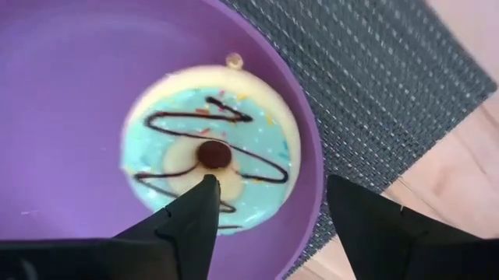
For the next grasp on the brown squiggle seen at [192, 168], shift left or shift right? Answer: left
How far should I advance the hand so its fingertips are level with the brown squiggle seen at [192, 168]? Answer: 8 millimeters
in gripper frame, up/down to the brown squiggle seen at [192, 168]? Answer: up 4 millimeters
